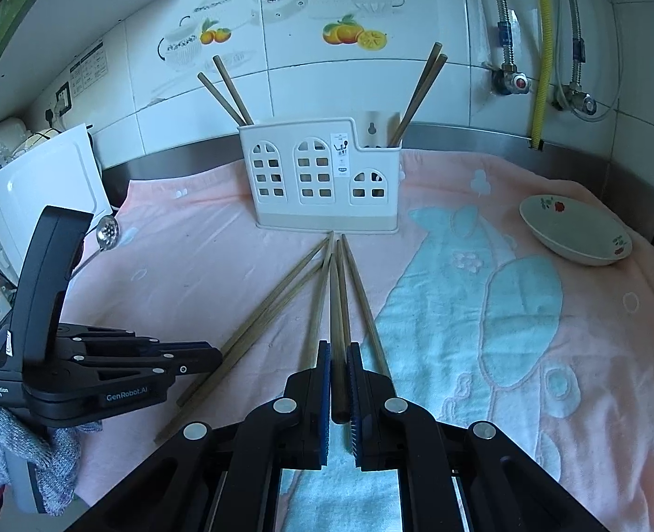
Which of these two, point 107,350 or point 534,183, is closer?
point 107,350

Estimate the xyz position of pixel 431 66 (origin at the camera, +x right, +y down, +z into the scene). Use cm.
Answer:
(9.2, -18.1, 20.1)

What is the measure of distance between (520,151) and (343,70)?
0.313 m

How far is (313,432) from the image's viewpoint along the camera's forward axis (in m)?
0.070

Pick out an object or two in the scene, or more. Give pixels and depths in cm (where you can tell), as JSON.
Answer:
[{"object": "cream plastic utensil holder", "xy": [321, 180], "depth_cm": 32.3}, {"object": "white board", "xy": [40, 184]}]

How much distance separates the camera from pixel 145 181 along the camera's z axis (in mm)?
526

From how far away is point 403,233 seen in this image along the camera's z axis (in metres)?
0.345

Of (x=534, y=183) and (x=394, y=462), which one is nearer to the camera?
(x=394, y=462)

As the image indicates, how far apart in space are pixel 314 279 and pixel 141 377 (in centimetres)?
19.2

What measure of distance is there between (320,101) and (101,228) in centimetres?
44.9

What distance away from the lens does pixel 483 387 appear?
0.167 m

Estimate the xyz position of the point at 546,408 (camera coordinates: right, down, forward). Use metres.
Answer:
(0.154, 0.098, 0.139)

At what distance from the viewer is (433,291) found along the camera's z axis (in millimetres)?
253

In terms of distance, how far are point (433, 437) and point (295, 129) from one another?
308 millimetres

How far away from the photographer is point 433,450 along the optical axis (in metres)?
0.056

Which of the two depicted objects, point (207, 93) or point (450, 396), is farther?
point (207, 93)

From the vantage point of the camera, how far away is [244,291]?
0.279 meters

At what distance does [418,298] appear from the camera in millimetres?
249
